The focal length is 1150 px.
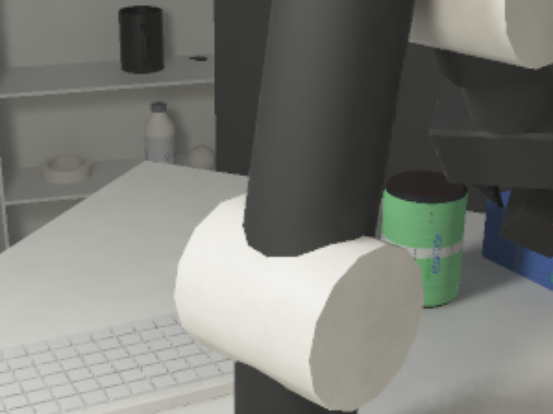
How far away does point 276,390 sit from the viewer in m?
0.693

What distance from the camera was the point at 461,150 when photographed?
83.1 centimetres

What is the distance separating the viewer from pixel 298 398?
0.693m

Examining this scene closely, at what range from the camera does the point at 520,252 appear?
1.112 meters

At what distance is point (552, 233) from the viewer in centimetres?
89.2

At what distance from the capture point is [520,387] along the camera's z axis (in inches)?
36.36

